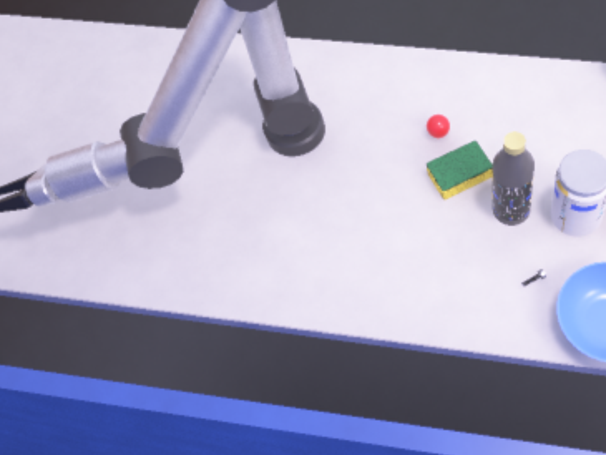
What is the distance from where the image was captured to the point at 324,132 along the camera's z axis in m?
1.244

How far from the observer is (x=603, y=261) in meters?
1.032

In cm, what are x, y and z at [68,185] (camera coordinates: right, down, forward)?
(-33.0, -6.3, 114.4)

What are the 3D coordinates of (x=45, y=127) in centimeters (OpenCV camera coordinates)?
(-43.9, -17.7, 138.8)

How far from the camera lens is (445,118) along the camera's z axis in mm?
1172

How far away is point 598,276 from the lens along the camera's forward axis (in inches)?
39.37

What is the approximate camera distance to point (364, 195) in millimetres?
1178

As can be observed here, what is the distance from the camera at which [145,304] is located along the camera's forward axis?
1173mm

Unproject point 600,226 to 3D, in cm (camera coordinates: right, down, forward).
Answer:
(45.0, -0.1, 105.8)

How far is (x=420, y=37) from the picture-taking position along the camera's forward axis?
8.066ft

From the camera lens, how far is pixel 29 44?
1498mm

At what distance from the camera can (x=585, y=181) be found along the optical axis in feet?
3.136
